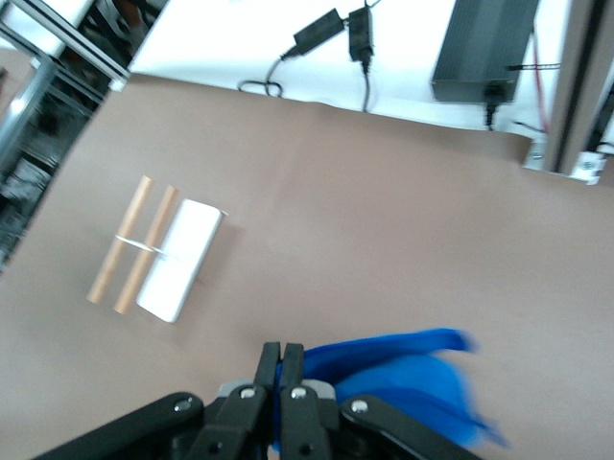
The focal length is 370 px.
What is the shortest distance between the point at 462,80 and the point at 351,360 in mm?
533

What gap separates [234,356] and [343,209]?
317 mm

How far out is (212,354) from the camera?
66.2 centimetres

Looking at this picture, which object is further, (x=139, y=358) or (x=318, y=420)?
(x=139, y=358)

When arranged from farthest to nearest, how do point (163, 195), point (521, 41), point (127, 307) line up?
point (163, 195), point (127, 307), point (521, 41)

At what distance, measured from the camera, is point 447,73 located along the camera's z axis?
0.572 meters

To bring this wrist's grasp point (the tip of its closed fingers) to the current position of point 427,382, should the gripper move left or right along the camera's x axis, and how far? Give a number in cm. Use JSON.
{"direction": "right", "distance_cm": 6.1}

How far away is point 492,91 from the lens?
0.546m

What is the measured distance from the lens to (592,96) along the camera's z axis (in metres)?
0.355

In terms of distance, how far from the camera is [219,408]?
0.380 ft

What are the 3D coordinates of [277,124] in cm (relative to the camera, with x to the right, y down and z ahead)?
(-6.7, -22.7, 78.3)

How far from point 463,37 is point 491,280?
0.380m

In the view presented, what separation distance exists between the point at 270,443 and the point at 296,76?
79.5 centimetres

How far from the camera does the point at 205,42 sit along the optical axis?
3.351 feet

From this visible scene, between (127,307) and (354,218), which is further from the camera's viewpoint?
(127,307)

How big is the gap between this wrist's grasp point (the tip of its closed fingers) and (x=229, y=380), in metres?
0.517

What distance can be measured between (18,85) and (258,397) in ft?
6.893

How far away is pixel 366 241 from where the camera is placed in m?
0.600

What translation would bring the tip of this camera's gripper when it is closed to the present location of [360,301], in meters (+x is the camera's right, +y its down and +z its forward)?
(0.089, 0.048, 0.406)

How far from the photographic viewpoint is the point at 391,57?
0.702 metres

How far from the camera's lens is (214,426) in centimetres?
9.6

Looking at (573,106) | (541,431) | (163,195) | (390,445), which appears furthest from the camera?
(163,195)

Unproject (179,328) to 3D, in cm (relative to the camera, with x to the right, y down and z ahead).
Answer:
(-25.1, 18.7, 71.6)

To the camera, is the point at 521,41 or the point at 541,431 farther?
the point at 521,41

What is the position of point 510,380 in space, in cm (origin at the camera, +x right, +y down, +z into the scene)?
(24.5, 18.2, 44.8)

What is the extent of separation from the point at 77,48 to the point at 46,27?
8.0 cm

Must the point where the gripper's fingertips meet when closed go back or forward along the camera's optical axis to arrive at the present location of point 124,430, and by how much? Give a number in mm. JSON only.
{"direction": "back", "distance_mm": 65}
